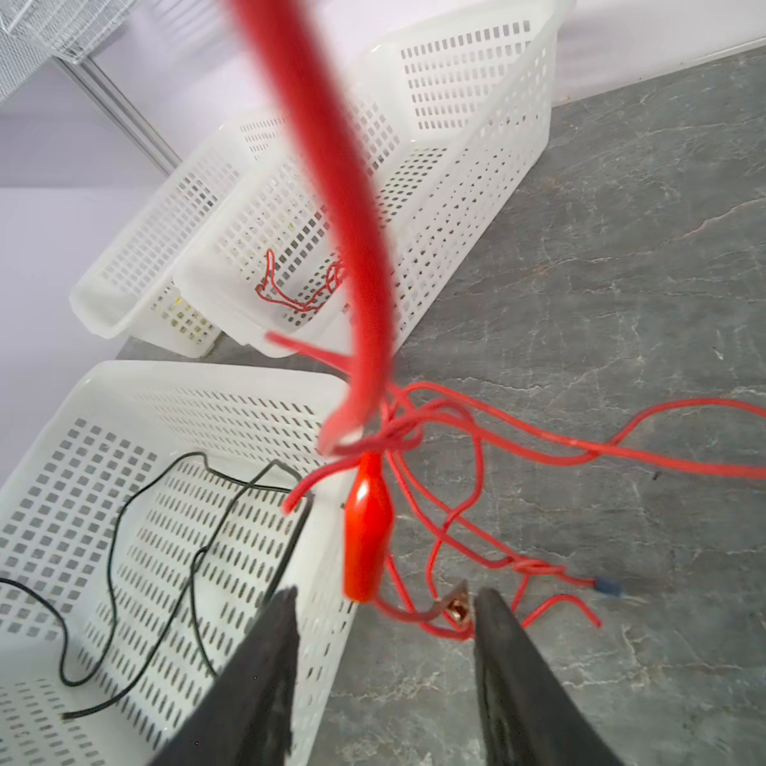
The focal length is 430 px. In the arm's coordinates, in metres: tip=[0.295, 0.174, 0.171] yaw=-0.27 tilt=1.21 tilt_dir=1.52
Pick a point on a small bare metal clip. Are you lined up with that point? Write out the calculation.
Small bare metal clip: pixel (456, 607)
Going straight down, the gripper lands at: (549, 680)
Error right in the image ≈ -0.041 m
Error up in the image ≈ 0.033 m
Image right, in the arm's axes = (cos(yaw), sin(yaw)) = (cos(-0.27), sin(-0.27)) = (0.964, -0.267)
Image up, in the arm's axes = (-sin(yaw), cos(yaw)) = (0.267, 0.964)
Move = error right × image right + error up × image up = -0.041 × (0.964, -0.267) + 0.033 × (0.267, 0.964) = (-0.031, 0.043) m
Goal = tip + move = (0.295, 0.174) + (-0.031, 0.043) = (0.264, 0.217) m
Distance to move = √((-0.031)² + 0.043²) = 0.053 m
Lined up (within 0.02 m)? 0.053 ≥ 0.02, so no
